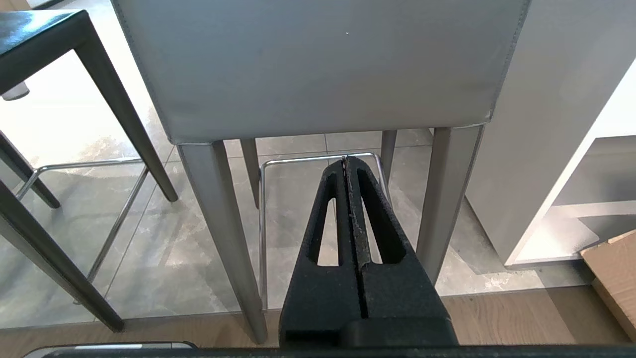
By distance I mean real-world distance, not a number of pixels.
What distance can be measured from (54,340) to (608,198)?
4.529ft

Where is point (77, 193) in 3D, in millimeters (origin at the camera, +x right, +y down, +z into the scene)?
(-811, 43, 1063)

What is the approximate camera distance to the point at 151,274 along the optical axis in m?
0.83

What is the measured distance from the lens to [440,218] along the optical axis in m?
0.48

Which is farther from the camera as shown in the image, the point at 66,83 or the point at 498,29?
the point at 66,83

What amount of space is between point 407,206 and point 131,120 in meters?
0.79

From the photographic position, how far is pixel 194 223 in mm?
952

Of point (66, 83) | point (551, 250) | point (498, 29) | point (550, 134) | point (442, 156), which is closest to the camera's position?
point (498, 29)

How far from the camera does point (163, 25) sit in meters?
0.28

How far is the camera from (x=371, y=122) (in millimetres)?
358

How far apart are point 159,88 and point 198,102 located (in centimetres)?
3.8

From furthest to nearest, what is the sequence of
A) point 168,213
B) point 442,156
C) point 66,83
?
point 66,83 > point 168,213 > point 442,156

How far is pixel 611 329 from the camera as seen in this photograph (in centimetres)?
68.1

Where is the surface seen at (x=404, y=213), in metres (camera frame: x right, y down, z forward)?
(0.254, 0.099, 0.953)

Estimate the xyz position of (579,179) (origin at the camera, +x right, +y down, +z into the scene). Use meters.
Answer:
(0.708, -0.002, 0.856)

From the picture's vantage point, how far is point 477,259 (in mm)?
821

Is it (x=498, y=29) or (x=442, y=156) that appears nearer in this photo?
(x=498, y=29)

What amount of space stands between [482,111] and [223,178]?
32.1 centimetres

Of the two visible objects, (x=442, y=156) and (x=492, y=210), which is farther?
(x=492, y=210)

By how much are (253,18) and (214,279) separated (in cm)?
69.7

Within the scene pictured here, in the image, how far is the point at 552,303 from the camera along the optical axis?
2.390ft

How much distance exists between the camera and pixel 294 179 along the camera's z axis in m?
1.08

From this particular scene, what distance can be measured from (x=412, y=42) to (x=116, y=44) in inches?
93.64
